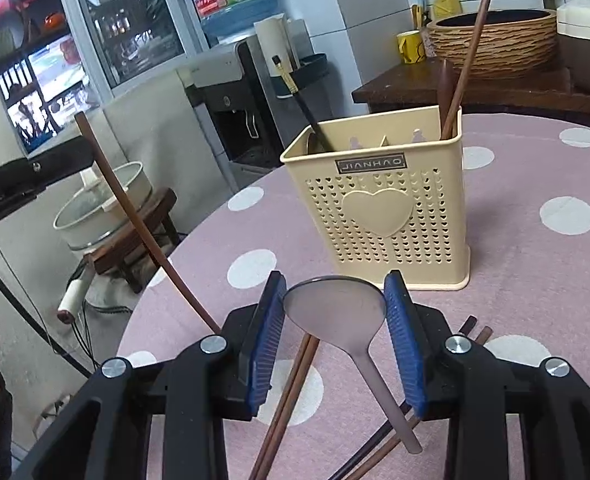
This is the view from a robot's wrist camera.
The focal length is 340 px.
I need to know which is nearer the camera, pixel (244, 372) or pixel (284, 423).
pixel (244, 372)
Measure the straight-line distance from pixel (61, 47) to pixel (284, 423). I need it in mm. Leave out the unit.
1239
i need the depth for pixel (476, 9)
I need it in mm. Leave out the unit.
831
